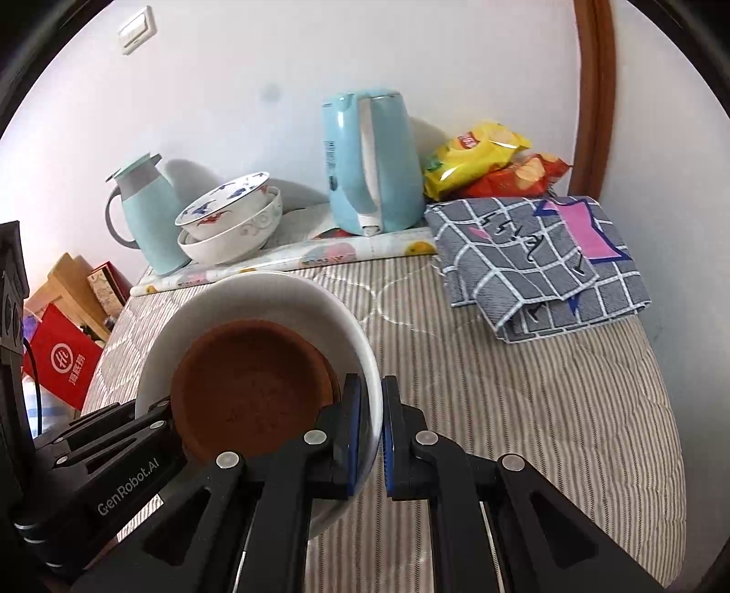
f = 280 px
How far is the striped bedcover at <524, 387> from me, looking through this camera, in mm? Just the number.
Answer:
233
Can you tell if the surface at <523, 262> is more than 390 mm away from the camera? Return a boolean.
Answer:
false
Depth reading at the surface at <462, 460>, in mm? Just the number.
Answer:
67
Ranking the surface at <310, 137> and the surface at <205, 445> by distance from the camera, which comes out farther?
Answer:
surface at <310, 137>
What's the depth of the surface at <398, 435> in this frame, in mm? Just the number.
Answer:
81
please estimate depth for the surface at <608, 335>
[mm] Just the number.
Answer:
242
